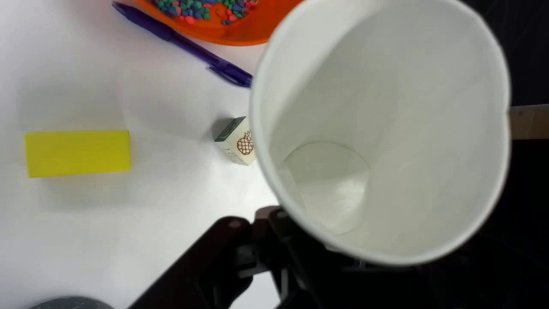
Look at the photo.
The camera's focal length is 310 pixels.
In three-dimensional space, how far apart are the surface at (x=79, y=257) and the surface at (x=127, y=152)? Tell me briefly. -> Around 9.1cm, point to point.
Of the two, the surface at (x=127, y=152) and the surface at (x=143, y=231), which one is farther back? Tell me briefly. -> Probably the surface at (x=143, y=231).
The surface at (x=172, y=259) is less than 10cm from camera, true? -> no
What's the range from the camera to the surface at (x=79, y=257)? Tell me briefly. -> Maybe 23.5cm.
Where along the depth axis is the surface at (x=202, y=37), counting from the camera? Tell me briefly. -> I'd say 21.4cm.
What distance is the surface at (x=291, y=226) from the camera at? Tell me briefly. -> Roughly 10.8cm.
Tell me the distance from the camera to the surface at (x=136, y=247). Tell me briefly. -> Roughly 25.2cm.
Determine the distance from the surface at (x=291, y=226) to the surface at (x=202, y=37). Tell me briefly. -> Close to 15.9cm.
